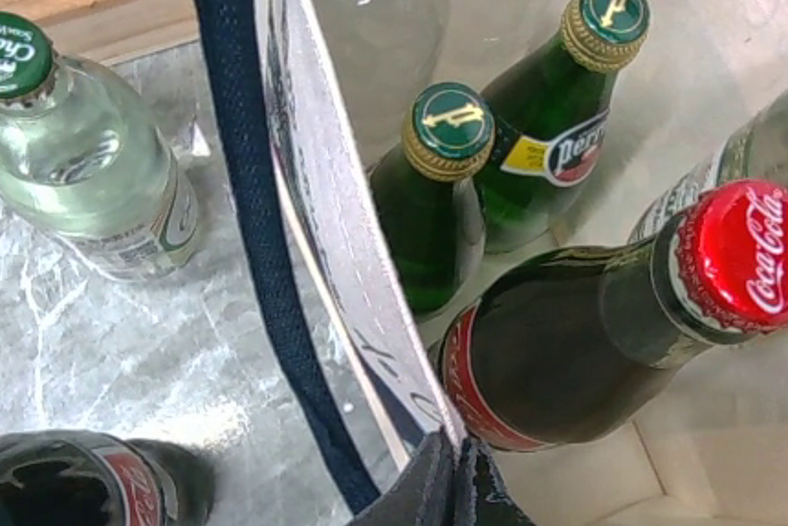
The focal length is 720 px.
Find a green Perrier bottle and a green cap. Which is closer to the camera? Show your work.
Green Perrier bottle: pixel (548, 101), depth ~ 27.6 cm
Green cap: pixel (2, 55), depth ~ 20.8 cm
Compare the depths: 20.8 < 27.6
Closer to the camera: green cap
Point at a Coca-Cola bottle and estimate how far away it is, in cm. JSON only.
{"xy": [580, 334], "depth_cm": 17.2}
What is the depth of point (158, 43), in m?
0.38
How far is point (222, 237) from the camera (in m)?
0.38
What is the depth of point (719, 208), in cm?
12.5
